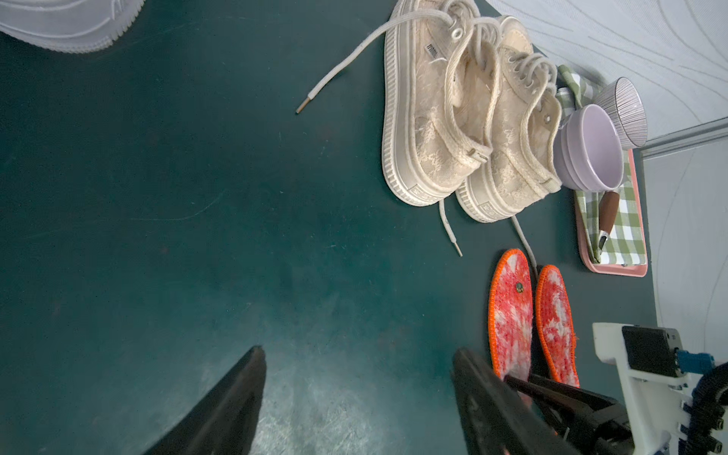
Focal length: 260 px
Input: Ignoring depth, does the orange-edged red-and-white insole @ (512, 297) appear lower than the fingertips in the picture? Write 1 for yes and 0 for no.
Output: 0.
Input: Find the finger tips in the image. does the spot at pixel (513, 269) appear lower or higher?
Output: In the image, the spot at pixel (513, 269) appears higher than the finger tips.
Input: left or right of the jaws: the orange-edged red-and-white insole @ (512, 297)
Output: Right.
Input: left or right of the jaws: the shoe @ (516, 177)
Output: Right.
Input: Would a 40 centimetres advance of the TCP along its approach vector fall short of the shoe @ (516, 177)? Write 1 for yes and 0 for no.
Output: 0
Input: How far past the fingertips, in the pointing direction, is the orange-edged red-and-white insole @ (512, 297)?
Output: About 6.8 inches, forward only.
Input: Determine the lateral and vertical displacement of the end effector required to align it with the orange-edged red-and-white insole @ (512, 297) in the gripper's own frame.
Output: Move 7.1 inches right and 4.9 inches down.
